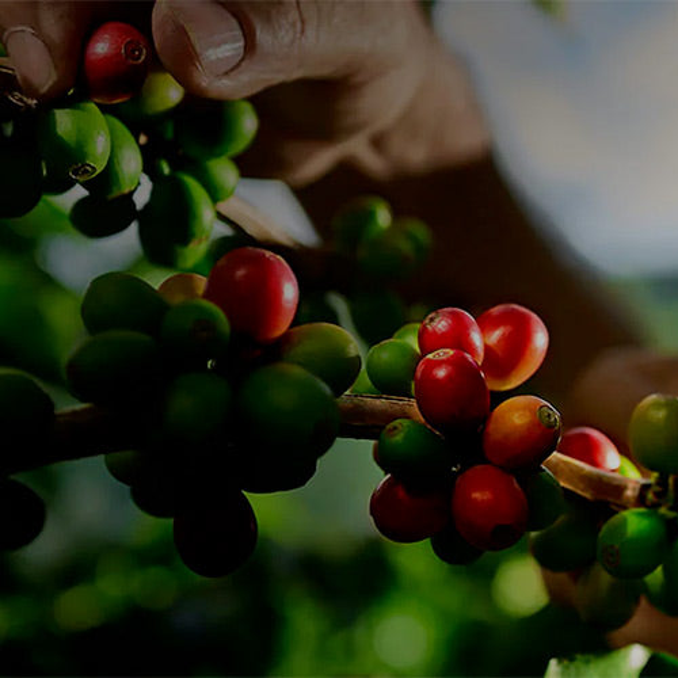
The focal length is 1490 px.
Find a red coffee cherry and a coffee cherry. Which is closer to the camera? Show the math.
Red coffee cherry: pixel (254, 292), depth ≈ 20.8 cm
Coffee cherry: pixel (176, 221), depth ≈ 26.3 cm
Depths: 20.8 < 26.3
Closer to the camera: red coffee cherry
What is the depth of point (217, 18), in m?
0.263
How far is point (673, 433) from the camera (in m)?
0.243
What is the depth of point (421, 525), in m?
0.226
